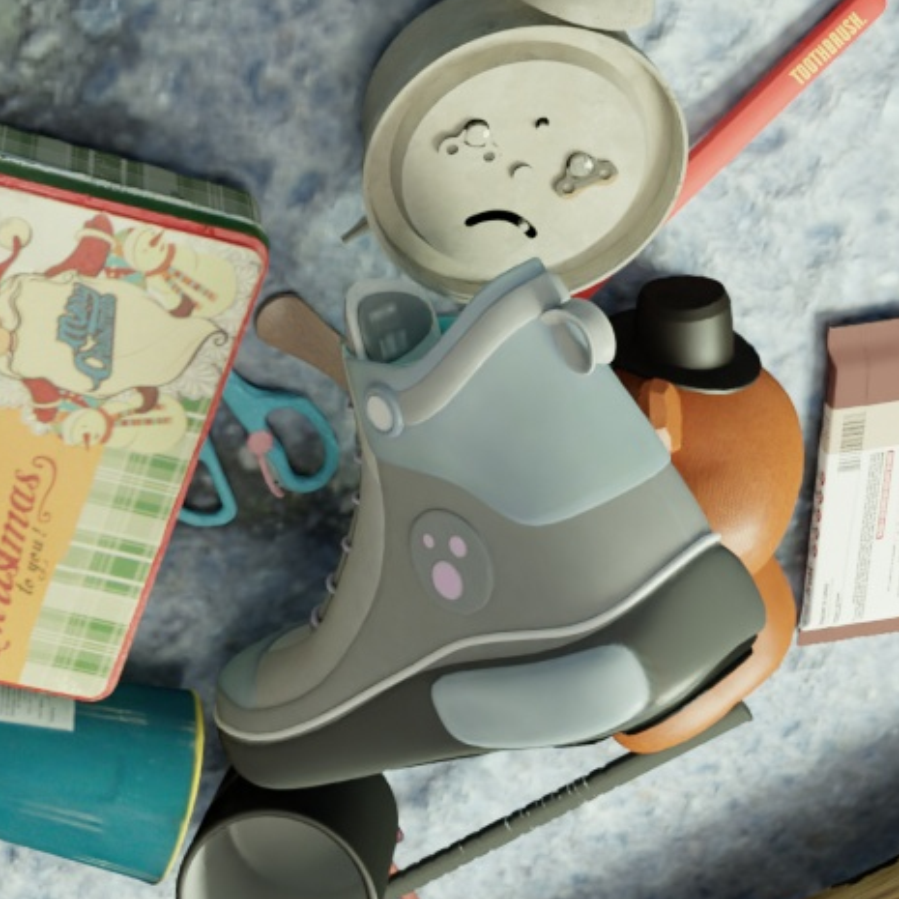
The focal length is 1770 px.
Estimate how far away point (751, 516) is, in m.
0.60
